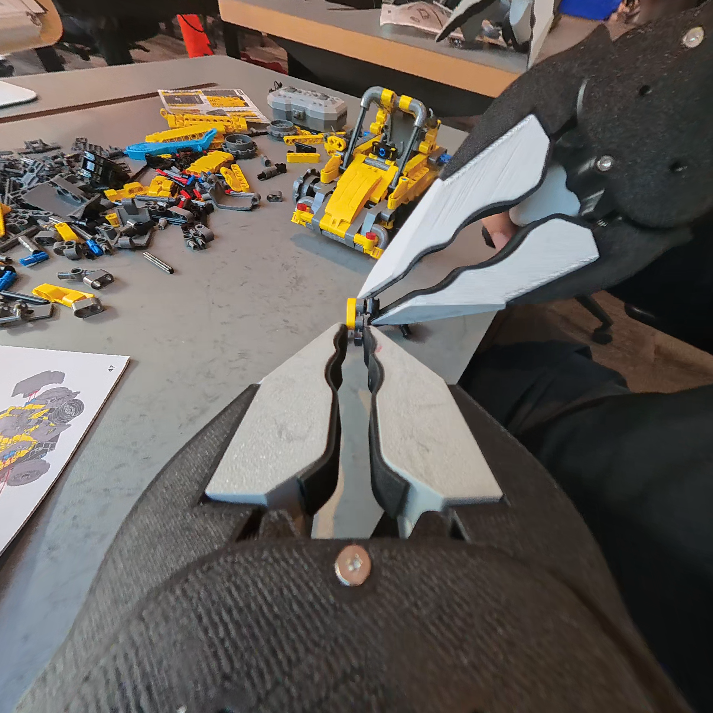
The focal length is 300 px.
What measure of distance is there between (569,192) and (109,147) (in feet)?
1.457

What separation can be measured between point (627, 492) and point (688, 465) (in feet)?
0.087

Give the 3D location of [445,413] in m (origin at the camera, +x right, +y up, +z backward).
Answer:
(0.025, -0.016, -0.084)

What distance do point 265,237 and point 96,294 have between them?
131 millimetres

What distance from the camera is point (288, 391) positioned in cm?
9.2

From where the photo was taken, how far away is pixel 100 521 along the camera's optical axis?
0.130 metres

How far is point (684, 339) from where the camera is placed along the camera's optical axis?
30.6 centimetres

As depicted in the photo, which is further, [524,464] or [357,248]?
[357,248]

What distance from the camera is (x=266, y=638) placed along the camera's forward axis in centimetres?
4.2

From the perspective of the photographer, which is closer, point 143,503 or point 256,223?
point 143,503

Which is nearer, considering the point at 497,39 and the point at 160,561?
the point at 160,561

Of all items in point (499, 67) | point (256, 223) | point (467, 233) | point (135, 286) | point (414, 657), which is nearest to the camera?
point (414, 657)

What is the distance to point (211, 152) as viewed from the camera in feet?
1.110

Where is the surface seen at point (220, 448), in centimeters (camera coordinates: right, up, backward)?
(-3.4, -2.3, -7.4)

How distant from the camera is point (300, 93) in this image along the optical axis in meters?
0.407

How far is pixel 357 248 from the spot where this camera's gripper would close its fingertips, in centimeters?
11.5

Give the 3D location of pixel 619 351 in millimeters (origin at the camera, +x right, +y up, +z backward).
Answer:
(1020, 19, -1162)

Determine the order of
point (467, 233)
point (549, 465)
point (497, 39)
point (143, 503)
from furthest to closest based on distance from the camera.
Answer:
point (497, 39) → point (467, 233) → point (549, 465) → point (143, 503)

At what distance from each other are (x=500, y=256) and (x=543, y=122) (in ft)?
0.168

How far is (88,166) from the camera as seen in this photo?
26.4 cm

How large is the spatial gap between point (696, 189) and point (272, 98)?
1.547 ft

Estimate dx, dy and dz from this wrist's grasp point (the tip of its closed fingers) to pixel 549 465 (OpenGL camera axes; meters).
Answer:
(0.125, -0.085, -0.041)

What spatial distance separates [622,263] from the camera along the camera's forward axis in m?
0.126

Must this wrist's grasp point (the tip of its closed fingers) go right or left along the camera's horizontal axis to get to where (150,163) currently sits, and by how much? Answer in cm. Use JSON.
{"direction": "left", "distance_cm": 21.9}

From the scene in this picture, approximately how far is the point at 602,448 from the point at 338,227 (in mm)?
230

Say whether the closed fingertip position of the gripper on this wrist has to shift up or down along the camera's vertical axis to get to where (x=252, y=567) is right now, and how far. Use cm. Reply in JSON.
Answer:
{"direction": "down", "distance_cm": 5.0}

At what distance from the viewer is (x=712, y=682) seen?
0.094 metres
